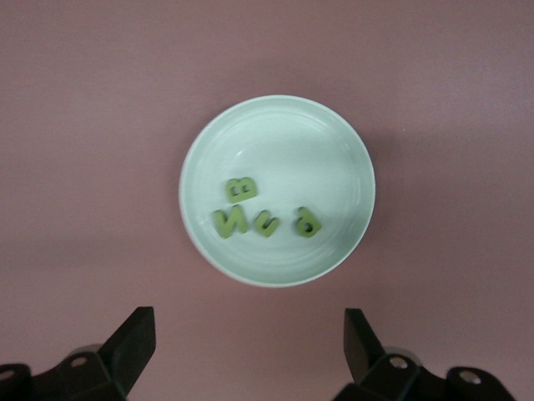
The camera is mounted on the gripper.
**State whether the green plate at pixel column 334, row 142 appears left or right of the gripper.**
Right

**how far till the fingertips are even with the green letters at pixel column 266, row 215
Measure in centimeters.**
Roughly 19.4 cm

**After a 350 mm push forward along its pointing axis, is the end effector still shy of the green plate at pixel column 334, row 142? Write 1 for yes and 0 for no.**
0

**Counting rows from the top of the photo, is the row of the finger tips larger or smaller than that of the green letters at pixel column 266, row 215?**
Larger

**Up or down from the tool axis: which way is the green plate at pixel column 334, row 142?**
Up

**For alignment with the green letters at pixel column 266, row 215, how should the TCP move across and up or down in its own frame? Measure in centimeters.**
0.7 cm to the right and 3.3 cm up

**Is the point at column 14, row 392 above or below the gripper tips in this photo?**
Below

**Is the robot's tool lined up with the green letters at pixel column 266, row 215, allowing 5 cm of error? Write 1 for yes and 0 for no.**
1

